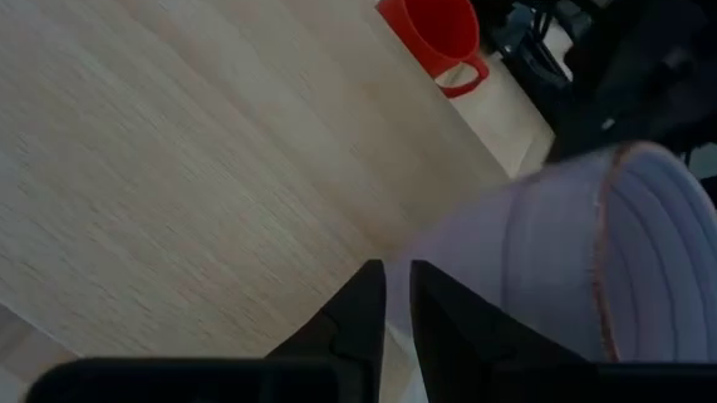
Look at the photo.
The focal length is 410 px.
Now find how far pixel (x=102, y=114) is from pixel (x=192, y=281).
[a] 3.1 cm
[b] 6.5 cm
b
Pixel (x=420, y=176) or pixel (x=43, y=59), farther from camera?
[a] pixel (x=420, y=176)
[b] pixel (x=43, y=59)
a
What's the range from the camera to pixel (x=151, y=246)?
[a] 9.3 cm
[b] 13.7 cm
b
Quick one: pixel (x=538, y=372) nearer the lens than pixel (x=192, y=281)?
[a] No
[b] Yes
b
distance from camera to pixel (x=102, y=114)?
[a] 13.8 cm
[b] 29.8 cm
a
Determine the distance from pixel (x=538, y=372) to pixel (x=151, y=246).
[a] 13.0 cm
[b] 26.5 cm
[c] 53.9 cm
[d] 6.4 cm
a
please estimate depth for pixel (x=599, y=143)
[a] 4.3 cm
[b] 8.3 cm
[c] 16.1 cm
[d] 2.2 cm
c
